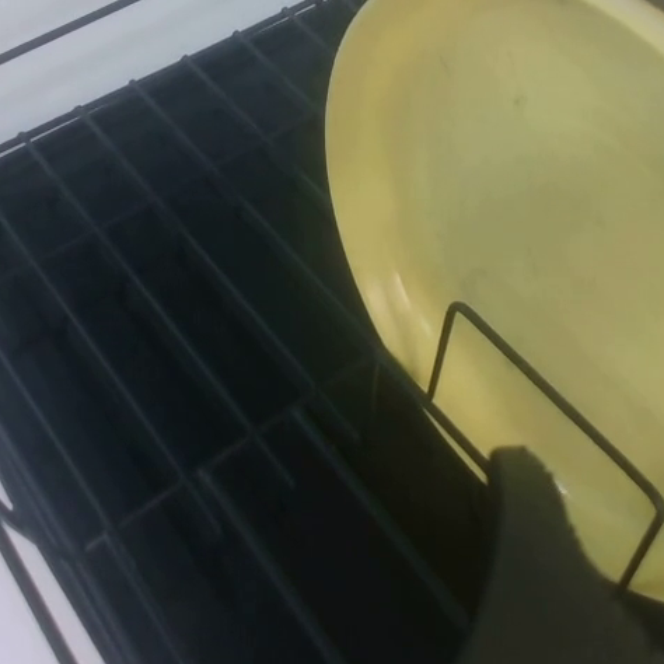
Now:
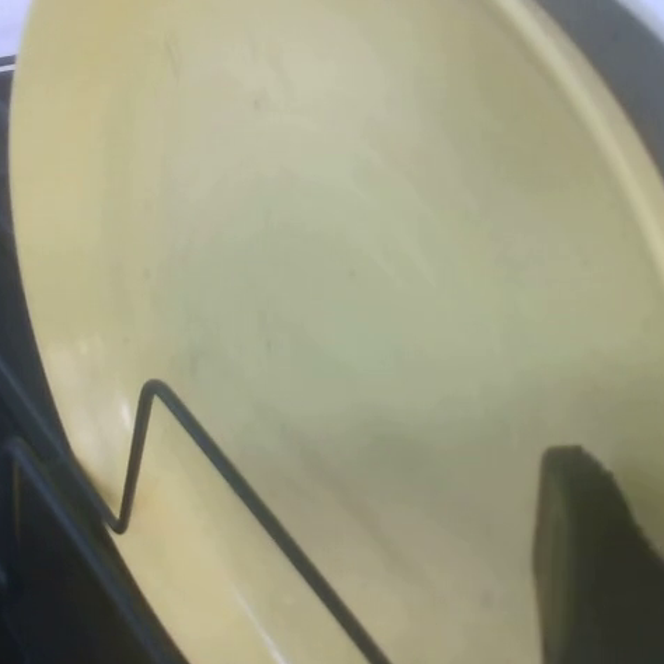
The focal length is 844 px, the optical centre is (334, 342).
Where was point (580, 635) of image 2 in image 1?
on the gripper
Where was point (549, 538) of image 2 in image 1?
on the gripper
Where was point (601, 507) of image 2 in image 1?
on the gripper
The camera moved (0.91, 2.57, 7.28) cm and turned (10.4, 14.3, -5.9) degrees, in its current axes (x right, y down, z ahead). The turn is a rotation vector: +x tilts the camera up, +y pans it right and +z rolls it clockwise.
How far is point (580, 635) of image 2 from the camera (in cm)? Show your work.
Match in image 1: it moves with the camera, so can't triangulate
Depth ≈ 7.0 cm
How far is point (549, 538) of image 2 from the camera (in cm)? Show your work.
Match in image 1: it moves with the camera, so can't triangulate
Depth ≈ 11.8 cm
